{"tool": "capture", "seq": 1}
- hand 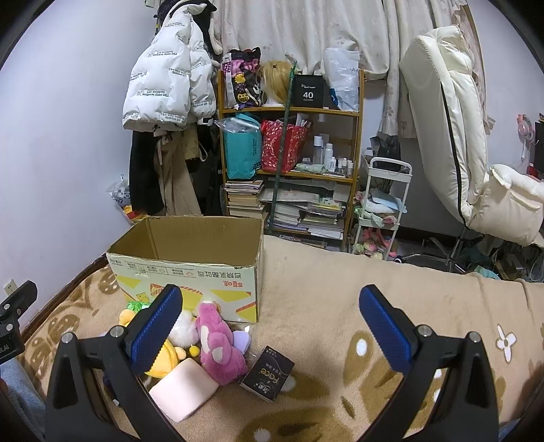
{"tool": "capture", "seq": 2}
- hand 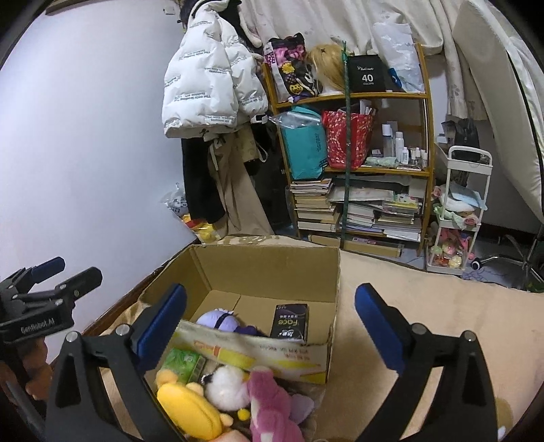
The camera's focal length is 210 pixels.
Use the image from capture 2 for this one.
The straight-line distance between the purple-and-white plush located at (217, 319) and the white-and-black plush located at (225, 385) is 97 millimetres.
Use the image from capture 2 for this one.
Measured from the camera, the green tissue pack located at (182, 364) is 220 millimetres away.
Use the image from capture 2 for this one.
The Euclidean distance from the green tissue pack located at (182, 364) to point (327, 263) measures 246 millimetres.
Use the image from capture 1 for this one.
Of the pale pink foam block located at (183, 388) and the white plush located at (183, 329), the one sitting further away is the white plush.
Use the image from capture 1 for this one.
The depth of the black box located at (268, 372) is 211 millimetres.
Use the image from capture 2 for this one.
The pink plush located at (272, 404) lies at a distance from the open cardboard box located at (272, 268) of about 194 millimetres.
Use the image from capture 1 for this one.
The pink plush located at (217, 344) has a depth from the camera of 210 millimetres.
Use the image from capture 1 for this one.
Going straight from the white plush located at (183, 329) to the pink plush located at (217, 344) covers 67 millimetres.
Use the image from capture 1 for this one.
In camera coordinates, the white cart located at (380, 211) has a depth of 839 millimetres.
